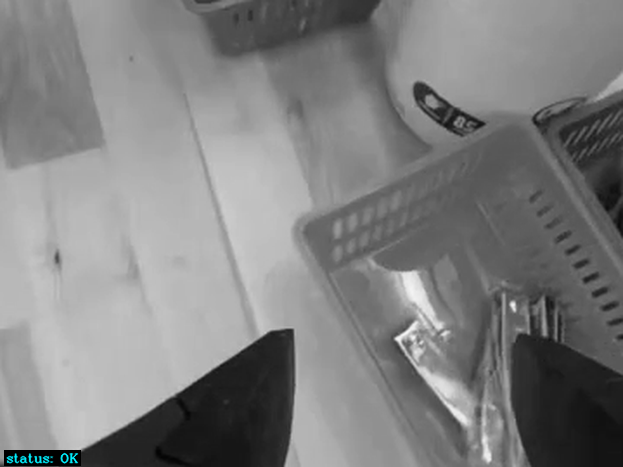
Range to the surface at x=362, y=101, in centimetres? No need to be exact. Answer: 30 cm
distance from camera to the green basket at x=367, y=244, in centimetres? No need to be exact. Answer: 26 cm
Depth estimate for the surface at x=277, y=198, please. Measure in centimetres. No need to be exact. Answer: 28 cm
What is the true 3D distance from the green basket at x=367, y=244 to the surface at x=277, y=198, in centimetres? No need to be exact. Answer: 5 cm
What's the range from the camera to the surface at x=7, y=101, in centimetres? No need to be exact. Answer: 29 cm
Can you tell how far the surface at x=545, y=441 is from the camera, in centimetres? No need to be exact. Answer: 9 cm
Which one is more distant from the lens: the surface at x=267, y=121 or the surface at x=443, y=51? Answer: The surface at x=267, y=121
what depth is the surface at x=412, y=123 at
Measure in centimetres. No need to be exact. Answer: 28 cm
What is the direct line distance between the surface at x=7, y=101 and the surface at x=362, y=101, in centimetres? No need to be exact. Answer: 18 cm
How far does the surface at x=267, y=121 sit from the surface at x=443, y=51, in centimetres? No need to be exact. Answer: 10 cm
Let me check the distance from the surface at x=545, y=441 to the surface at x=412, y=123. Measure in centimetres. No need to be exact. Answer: 22 cm
